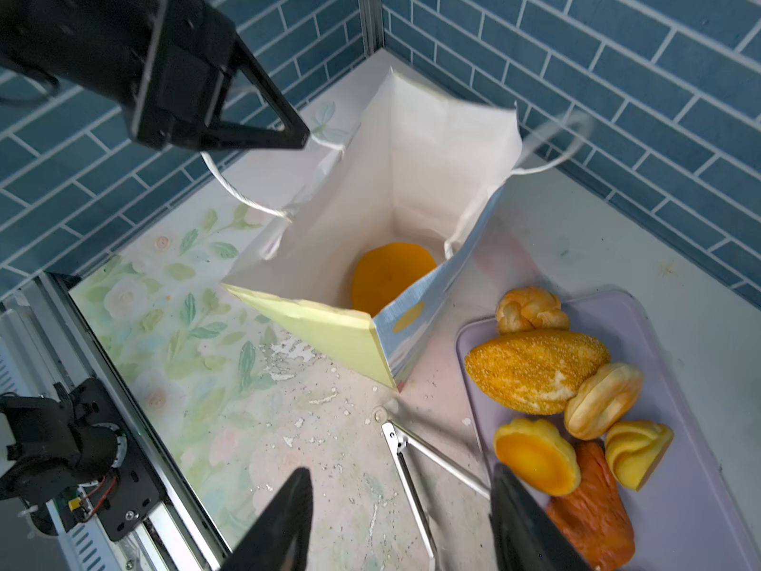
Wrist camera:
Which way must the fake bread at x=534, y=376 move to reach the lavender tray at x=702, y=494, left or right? right
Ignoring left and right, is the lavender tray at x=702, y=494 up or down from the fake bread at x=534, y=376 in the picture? down
